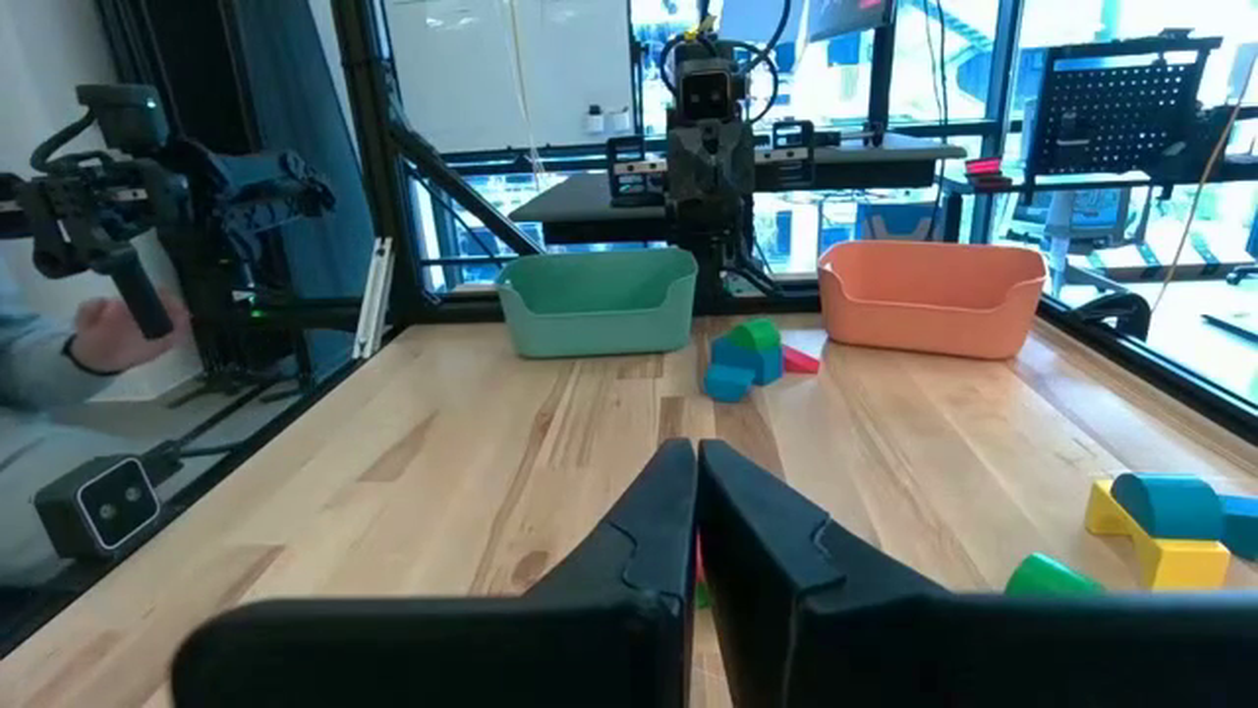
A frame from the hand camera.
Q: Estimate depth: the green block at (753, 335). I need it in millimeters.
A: It's about 552 millimeters away.
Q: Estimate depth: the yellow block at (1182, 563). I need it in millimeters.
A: It's about 300 millimeters away.
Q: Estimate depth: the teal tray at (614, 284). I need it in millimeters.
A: It's about 732 millimeters away.
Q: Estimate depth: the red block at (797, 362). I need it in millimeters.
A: It's about 588 millimeters away.
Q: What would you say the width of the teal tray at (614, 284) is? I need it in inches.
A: Around 7 inches, I'd say.
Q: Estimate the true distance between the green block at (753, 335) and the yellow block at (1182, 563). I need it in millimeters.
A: Roughly 320 millimeters in a straight line.
